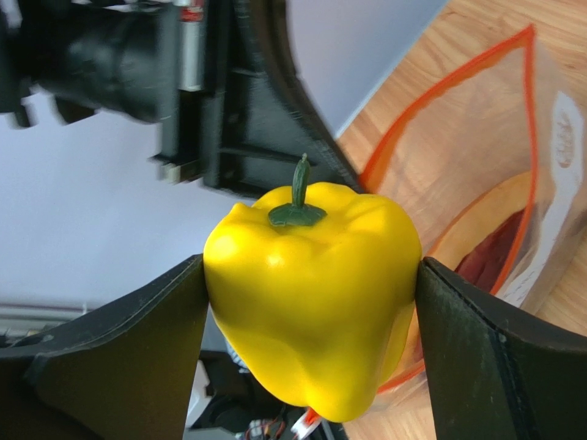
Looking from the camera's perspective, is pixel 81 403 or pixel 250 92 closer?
pixel 81 403

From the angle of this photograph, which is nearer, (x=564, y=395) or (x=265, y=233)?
(x=564, y=395)

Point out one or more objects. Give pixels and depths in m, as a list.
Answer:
- yellow pepper (314, 275): 0.119 m

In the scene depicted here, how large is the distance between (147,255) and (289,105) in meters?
0.611

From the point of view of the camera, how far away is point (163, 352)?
0.104 metres

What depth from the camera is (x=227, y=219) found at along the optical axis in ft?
0.451

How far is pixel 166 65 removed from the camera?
0.183 meters

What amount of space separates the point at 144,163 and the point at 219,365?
31.5 centimetres

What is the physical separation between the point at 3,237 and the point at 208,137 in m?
0.561

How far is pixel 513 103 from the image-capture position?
403mm

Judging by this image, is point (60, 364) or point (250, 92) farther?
point (250, 92)

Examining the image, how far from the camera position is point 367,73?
59.0 cm

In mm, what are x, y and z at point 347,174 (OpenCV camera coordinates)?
(28, -23, 199)

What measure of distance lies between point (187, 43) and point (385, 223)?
0.121 m

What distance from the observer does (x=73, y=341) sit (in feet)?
0.242

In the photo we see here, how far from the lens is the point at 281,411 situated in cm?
52.6

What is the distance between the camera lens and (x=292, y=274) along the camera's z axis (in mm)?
120

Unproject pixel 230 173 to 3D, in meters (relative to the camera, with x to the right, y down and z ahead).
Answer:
(-0.034, -0.025, 0.214)
